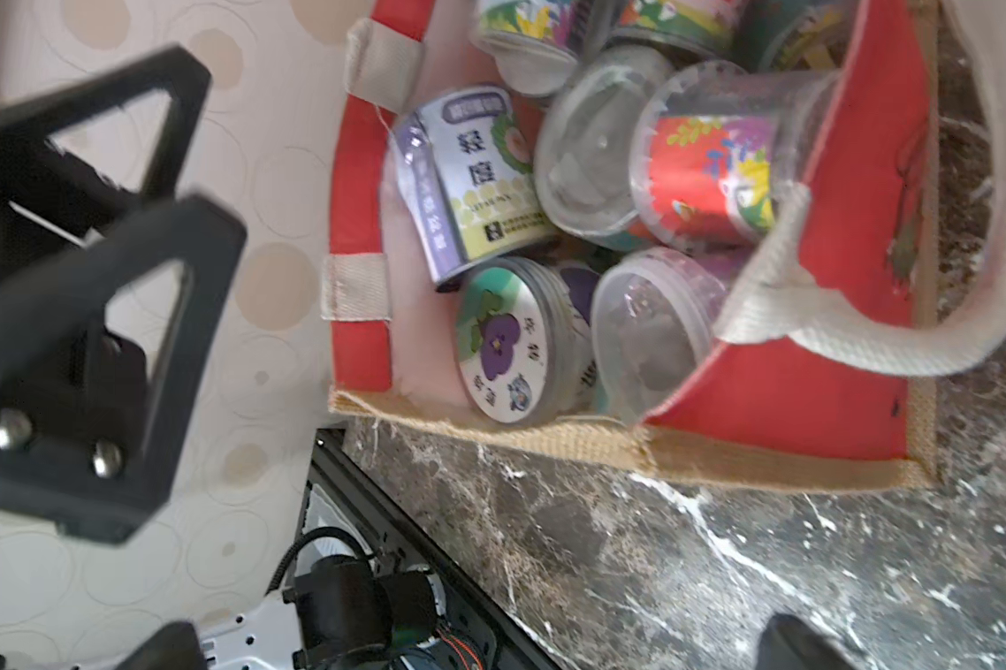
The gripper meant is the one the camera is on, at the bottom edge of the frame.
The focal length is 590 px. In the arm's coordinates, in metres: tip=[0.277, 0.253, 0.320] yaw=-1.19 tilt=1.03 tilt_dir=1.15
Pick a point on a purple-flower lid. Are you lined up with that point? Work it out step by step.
Purple-flower lid: pixel (506, 344)
Spot straight below the gripper: (963, 510)
Gap right in the image ≈ -0.142 m
Gap up in the image ≈ 0.076 m
Image right, in the arm's axes = (cos(yaw), sin(yaw)) = (cos(-1.19), sin(-1.19)) = (0.372, -0.928)
Image up, in the arm's axes = (-sin(yaw), cos(yaw)) = (0.928, 0.372)
Move = gap right * image right + gap up * image up = -0.142 * (0.372, -0.928) + 0.076 * (0.928, 0.372) = (0.018, 0.160) m
Goal = tip + move = (0.277, 0.253) + (0.018, 0.160) = (0.295, 0.413) m
Length of the move = sqrt(0.018^2 + 0.160^2) = 0.161 m
Lined up (within 0.02 m)? 0.161 >= 0.02, so no
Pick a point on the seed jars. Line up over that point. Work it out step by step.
Seed jars: pixel (599, 154)
Spot straight below the gripper: (963, 510)
Gap right in the image ≈ -0.082 m
Gap up in the image ≈ 0.152 m
Image right, in the arm's axes = (cos(yaw), sin(yaw)) = (cos(-1.19), sin(-1.19)) = (0.372, -0.928)
Image up, in the arm's axes = (-sin(yaw), cos(yaw)) = (0.928, 0.372)
Move = gap right * image right + gap up * image up = -0.082 * (0.372, -0.928) + 0.152 * (0.928, 0.372) = (0.111, 0.133) m
Goal = tip + move = (0.277, 0.253) + (0.111, 0.133) = (0.388, 0.386) m
Length of the move = sqrt(0.111^2 + 0.133^2) = 0.173 m
Lined up already (within 0.02 m)? 0.173 >= 0.02, so no
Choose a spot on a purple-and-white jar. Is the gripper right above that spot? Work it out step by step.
Purple-and-white jar: pixel (467, 189)
Spot straight below the gripper: (963, 510)
Gap right in the image ≈ -0.137 m
Gap up in the image ≈ 0.144 m
Image right, in the arm's axes = (cos(yaw), sin(yaw)) = (cos(-1.19), sin(-1.19)) = (0.372, -0.928)
Image up, in the arm's axes = (-sin(yaw), cos(yaw)) = (0.928, 0.372)
Move = gap right * image right + gap up * image up = -0.137 * (0.372, -0.928) + 0.144 * (0.928, 0.372) = (0.083, 0.181) m
Goal = tip + move = (0.277, 0.253) + (0.083, 0.181) = (0.360, 0.434) m
Length of the move = sqrt(0.083^2 + 0.181^2) = 0.199 m
Lined up (within 0.02 m)? 0.199 >= 0.02, so no
